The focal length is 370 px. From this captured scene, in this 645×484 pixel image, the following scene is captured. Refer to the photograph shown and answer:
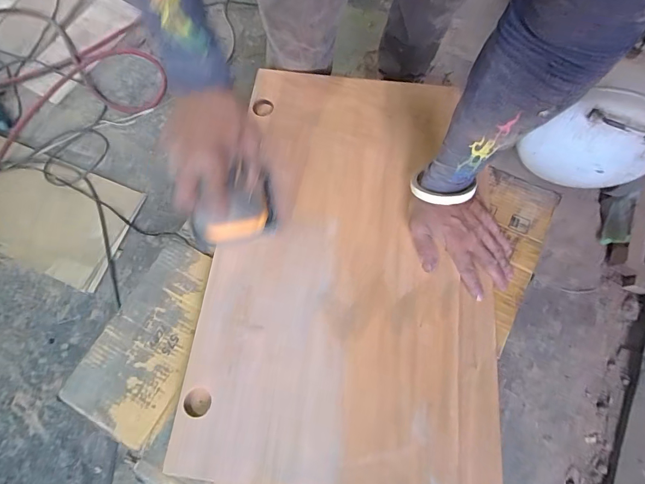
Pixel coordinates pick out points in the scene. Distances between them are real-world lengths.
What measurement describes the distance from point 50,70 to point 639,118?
5.152ft

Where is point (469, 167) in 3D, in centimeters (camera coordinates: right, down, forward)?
(17.4, -8.7, 44.0)

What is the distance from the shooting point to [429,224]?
19.91 inches

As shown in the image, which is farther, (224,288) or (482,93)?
(224,288)

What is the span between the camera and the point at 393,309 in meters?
0.502

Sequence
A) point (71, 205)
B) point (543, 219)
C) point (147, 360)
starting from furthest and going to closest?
point (71, 205) > point (543, 219) > point (147, 360)

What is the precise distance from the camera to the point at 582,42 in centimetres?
25.6

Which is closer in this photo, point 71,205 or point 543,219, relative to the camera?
point 543,219

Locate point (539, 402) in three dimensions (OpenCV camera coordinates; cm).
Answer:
(49.7, 36.9, 84.7)

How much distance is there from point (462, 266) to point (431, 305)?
70mm

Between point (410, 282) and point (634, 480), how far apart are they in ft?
2.559

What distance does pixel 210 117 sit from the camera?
40.6 cm

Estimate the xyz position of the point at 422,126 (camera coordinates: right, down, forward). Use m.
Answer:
(0.162, -0.187, 0.607)

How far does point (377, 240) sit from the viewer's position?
0.536 meters

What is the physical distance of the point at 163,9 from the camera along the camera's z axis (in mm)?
345

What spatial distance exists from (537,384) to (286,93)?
32.93 inches

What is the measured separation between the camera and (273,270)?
0.524 meters

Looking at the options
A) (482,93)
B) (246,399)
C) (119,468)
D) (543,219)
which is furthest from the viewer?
(119,468)

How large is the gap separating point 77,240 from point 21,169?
0.974 feet

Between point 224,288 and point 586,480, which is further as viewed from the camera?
point 586,480

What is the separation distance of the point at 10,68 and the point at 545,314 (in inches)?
68.09

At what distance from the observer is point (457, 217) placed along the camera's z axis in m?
0.509

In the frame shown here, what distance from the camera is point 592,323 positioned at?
0.906 m
